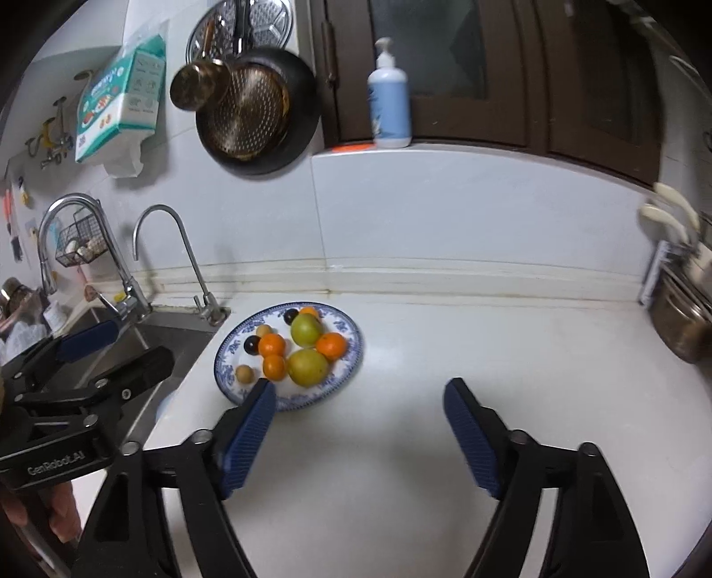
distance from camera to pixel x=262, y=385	10.4 cm
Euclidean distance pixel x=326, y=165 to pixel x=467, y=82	29.6 cm
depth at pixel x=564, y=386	28.7 cm
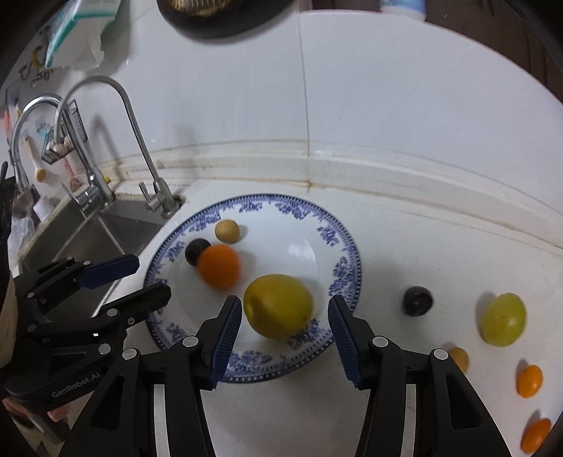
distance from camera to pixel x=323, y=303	17.2 cm
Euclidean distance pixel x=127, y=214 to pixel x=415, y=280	49.3 cm
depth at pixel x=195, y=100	27.1 cm
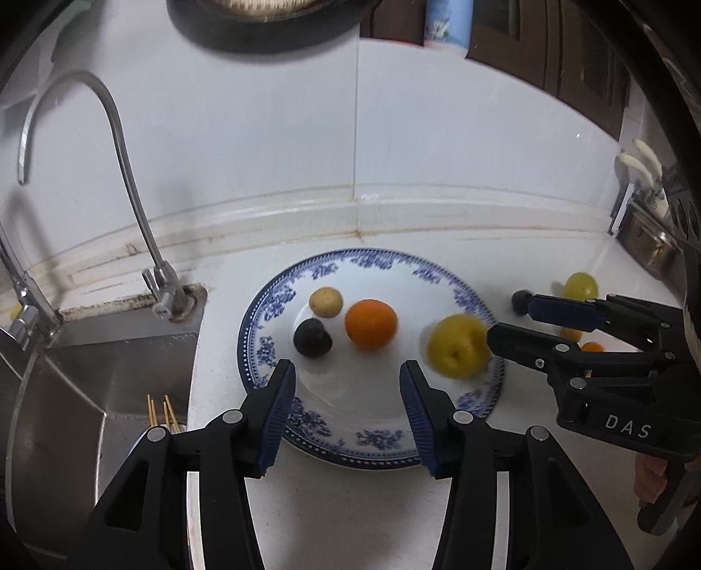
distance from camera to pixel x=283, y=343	21.2 cm
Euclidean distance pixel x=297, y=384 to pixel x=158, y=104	32.1 cm
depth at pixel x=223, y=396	18.1 cm
